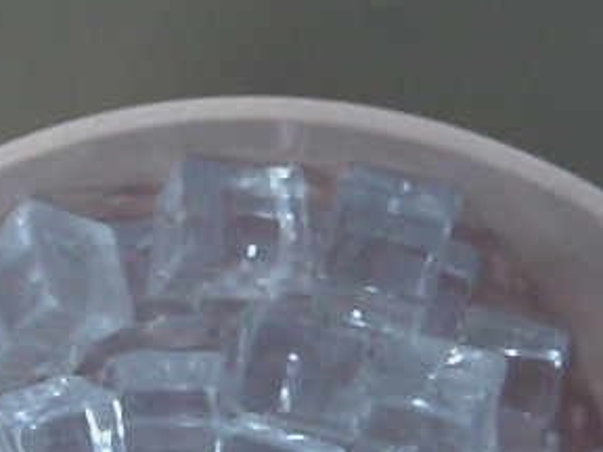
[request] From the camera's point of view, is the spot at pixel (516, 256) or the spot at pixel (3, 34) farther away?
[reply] the spot at pixel (3, 34)
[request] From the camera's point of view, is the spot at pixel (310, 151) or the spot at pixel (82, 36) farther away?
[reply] the spot at pixel (82, 36)
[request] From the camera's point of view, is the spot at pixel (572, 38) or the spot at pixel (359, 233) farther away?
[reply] the spot at pixel (572, 38)
